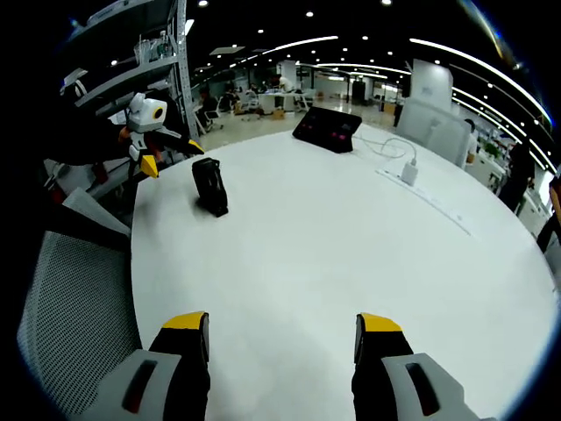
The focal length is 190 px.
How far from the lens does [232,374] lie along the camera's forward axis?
133 millimetres

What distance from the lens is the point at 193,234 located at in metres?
0.280

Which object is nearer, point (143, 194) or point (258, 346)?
point (258, 346)

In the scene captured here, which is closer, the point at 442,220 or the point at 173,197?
the point at 442,220

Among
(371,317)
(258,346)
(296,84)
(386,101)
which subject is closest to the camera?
(371,317)

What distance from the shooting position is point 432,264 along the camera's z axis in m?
0.207

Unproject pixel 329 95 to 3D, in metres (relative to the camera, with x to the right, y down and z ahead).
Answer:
(1.430, -3.922, 4.550)

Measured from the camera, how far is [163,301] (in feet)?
0.625

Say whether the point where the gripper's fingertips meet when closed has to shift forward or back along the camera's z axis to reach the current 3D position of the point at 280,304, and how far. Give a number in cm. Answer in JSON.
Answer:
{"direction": "forward", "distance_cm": 6.5}

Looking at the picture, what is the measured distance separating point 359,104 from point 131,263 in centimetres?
614.4

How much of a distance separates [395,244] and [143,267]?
0.395 m

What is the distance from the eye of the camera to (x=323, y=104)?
4.275 meters

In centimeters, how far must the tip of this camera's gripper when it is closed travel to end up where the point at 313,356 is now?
7.5

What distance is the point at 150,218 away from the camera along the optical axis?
32.3cm

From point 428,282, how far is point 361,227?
0.446ft

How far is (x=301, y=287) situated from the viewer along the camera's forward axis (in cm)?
20.6

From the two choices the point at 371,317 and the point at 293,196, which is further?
the point at 293,196

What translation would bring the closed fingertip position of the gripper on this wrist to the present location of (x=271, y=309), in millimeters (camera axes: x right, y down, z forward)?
(-16, 31, 62)

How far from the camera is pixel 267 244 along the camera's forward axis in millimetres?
255

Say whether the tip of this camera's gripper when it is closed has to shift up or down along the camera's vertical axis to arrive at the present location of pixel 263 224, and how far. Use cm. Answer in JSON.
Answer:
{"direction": "up", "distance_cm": 6.0}

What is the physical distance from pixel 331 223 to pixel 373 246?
0.245 feet

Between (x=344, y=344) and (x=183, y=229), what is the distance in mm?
294

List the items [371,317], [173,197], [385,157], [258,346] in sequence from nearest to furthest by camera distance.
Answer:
[371,317] → [258,346] → [173,197] → [385,157]

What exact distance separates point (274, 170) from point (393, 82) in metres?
5.848

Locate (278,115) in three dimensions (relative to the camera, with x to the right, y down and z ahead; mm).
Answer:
(-90, -2491, 3753)

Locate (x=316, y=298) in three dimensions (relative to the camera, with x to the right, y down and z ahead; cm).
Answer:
(3.8, 8.4, 19.4)

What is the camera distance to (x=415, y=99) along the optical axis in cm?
68.6
